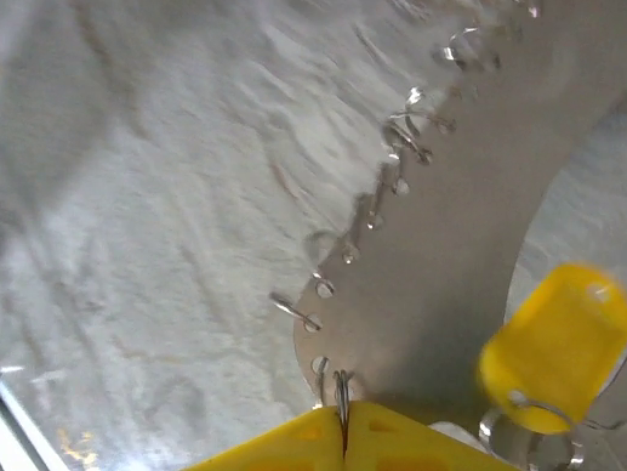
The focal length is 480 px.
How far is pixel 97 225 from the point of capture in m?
0.245

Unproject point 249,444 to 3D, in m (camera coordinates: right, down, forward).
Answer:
(-0.010, 0.034, 0.076)

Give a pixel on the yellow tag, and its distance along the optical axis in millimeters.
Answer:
[556, 341], 114 millimeters

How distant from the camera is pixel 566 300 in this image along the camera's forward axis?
11.6 cm

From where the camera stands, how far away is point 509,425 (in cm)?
11.2

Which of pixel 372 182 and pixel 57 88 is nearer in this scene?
pixel 372 182

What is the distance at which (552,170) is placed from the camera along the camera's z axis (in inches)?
4.83

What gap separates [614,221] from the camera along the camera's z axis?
0.120 metres

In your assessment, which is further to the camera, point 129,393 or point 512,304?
point 129,393

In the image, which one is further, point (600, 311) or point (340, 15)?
point (340, 15)

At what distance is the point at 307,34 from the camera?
18.3cm

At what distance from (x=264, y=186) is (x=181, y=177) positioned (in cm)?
4.8

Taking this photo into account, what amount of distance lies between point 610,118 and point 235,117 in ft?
0.447

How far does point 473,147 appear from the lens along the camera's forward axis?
0.122 m

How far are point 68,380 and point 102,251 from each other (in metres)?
0.069

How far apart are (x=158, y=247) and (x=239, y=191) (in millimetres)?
52

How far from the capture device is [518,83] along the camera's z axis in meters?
0.124

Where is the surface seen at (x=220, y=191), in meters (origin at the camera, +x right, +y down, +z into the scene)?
(-0.038, -0.018, 0.200)
